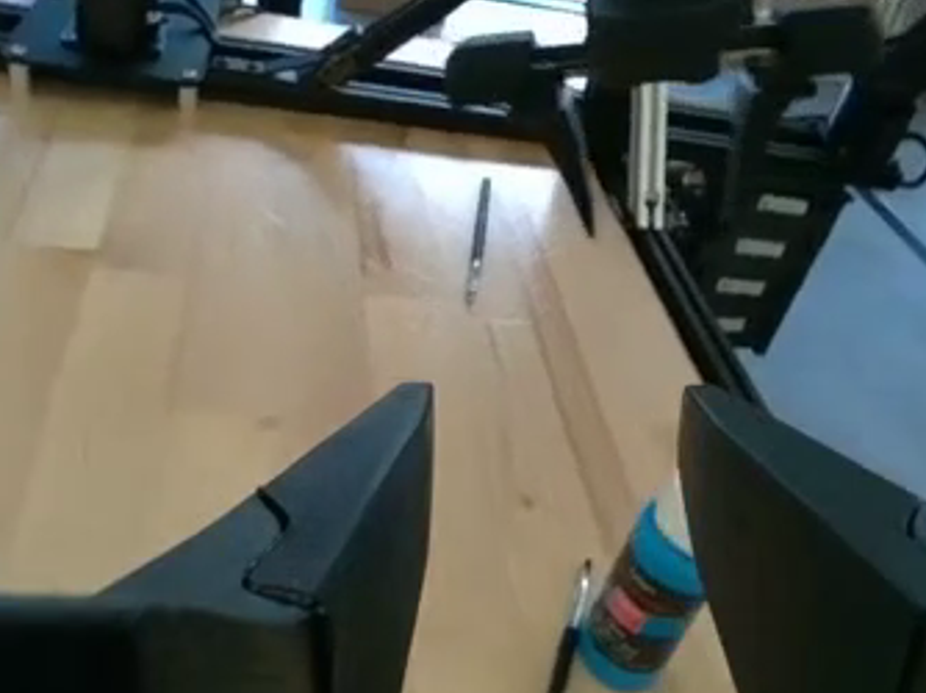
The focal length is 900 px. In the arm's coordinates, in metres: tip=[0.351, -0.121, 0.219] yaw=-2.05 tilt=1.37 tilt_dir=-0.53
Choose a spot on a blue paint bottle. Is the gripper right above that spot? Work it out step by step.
Blue paint bottle: at (650, 594)
Going straight down, the gripper lands: below the image
Gap right in the image ≈ 0.094 m
Gap up in the image ≈ 0.121 m
Image right, in the arm's axes = (cos(yaw), sin(yaw)) = (cos(-2.05), sin(-2.05)) = (-0.461, -0.887)
Image up, in the arm's axes = (-sin(yaw), cos(yaw)) = (0.887, -0.461)
Move = gap right × image right + gap up × image up = 0.094 × (-0.461, -0.887) + 0.121 × (0.887, -0.461) = (0.064, -0.139) m
New position = tip + move = (0.351, -0.121) + (0.064, -0.139) = (0.415, -0.260) m
Length of the move = √(0.064² + (-0.139)²) = 0.153 m
Lined up (within 0.02 m)? 0.153 ≥ 0.02, so no
